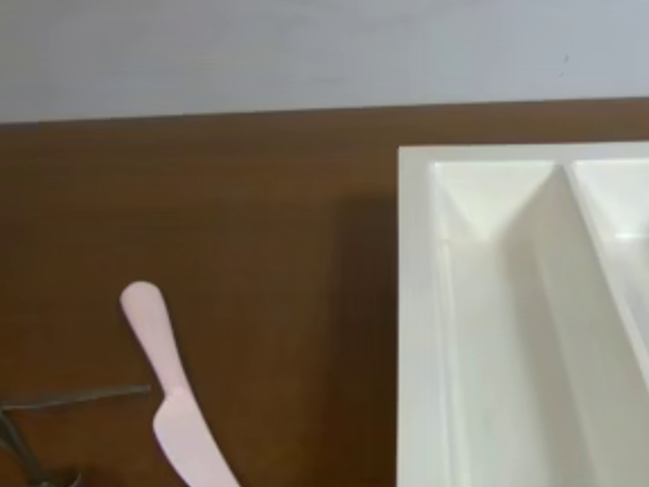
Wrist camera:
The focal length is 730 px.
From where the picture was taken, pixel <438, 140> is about 553 millimetres away.
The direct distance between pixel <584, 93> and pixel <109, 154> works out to 382 millimetres.
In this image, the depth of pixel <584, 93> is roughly 604 millimetres.
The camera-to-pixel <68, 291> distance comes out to 417 millimetres.
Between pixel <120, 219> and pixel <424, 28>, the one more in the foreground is pixel <120, 219>.
